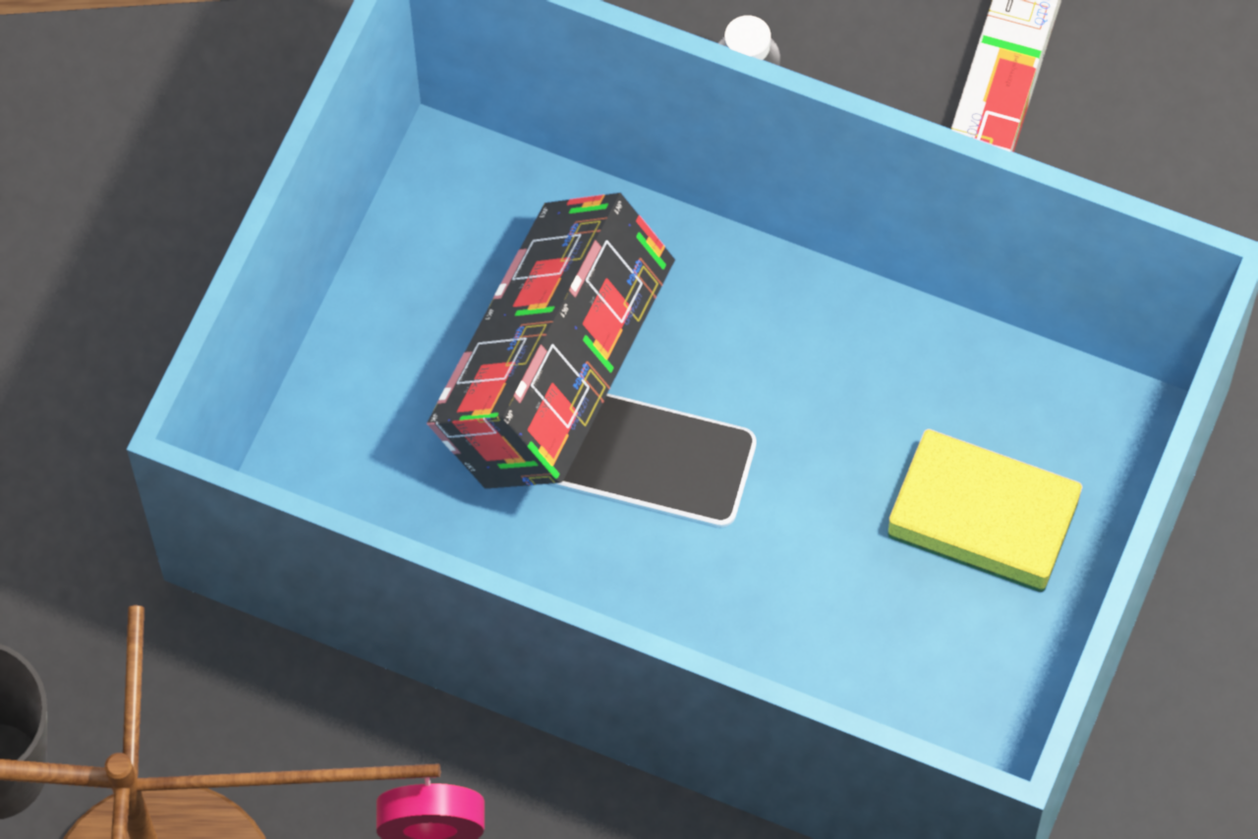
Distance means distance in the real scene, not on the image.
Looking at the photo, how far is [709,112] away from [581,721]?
0.406 metres

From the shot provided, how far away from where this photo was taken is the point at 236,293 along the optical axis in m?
2.754

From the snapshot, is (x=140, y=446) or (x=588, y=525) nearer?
(x=140, y=446)

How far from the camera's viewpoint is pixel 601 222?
9.474 ft

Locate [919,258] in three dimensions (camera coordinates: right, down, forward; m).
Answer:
(0.194, -0.107, 2.931)

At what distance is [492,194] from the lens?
3.005 m

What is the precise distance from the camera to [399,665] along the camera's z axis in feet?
9.365

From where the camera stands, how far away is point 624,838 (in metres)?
2.824

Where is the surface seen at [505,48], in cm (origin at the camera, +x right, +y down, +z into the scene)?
(-8.1, -24.5, 290.4)

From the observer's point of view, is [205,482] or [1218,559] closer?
[205,482]

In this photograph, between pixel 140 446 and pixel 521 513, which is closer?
pixel 140 446

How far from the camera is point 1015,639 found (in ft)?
9.426

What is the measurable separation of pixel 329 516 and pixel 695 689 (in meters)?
0.246

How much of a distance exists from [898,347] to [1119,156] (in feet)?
0.696

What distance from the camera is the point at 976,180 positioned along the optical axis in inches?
110.10

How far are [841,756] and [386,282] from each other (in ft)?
1.721

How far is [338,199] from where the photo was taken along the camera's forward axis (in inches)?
114.72
